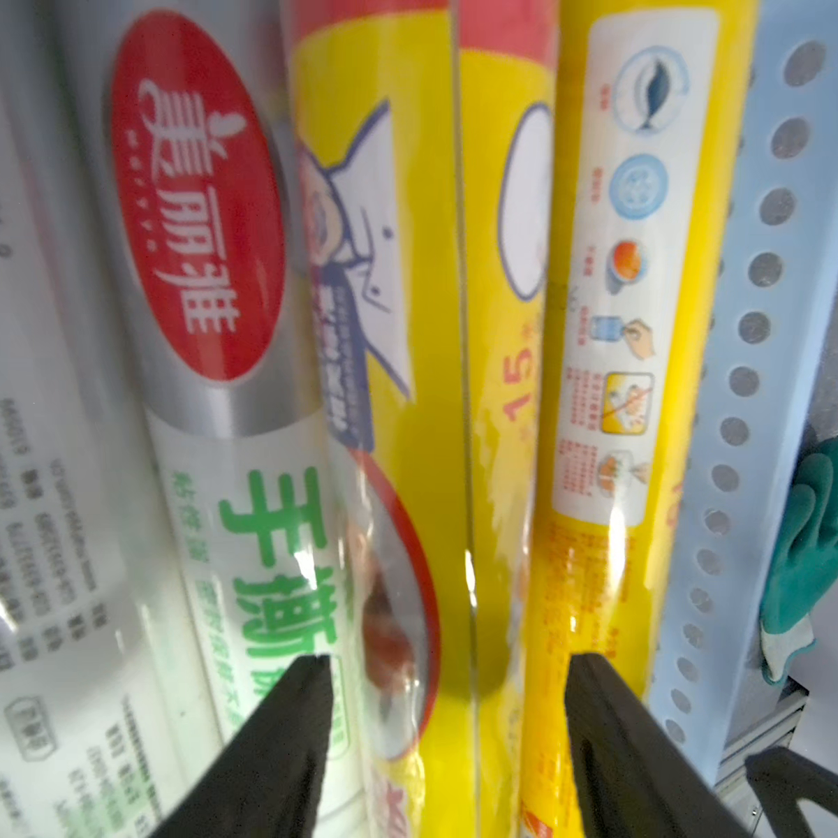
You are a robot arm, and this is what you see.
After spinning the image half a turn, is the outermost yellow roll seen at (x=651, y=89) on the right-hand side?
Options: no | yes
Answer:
no
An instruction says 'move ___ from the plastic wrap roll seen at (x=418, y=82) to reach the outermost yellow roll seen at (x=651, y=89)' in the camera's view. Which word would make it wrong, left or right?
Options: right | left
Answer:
left
